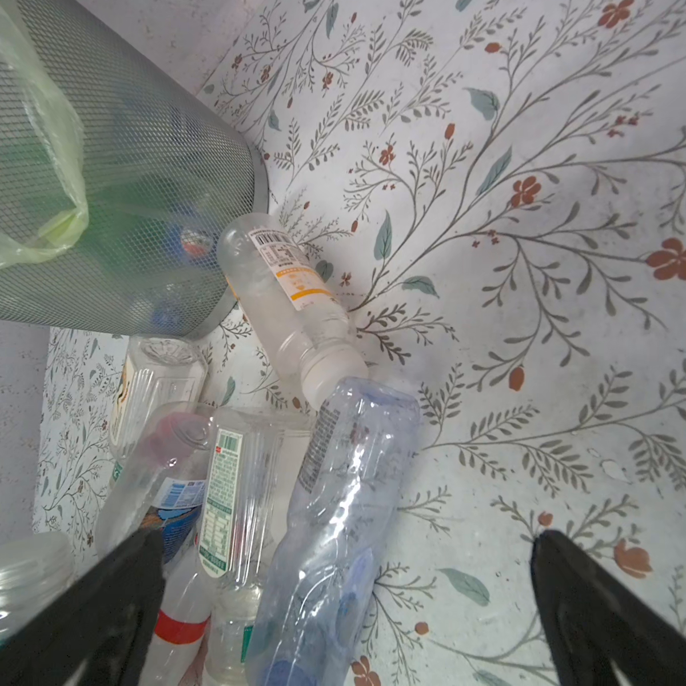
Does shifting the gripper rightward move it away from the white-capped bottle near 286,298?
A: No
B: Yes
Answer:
B: Yes
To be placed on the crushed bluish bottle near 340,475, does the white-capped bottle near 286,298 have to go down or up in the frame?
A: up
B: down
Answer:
B: down
